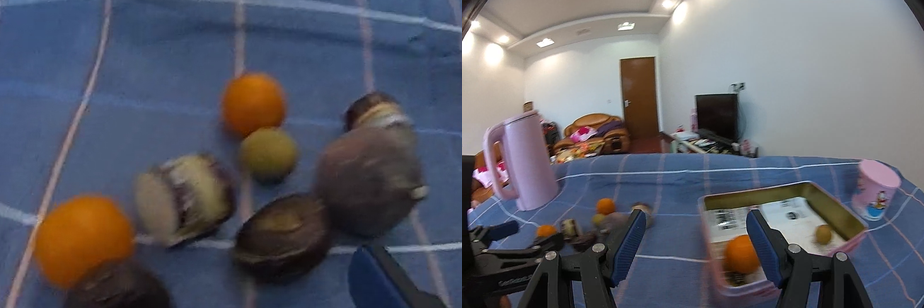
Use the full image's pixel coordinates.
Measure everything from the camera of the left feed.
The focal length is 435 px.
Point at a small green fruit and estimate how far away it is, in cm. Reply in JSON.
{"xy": [269, 154], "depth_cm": 20.0}
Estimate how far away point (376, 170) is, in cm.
16.3
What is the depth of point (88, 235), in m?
0.144
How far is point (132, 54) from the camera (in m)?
0.279
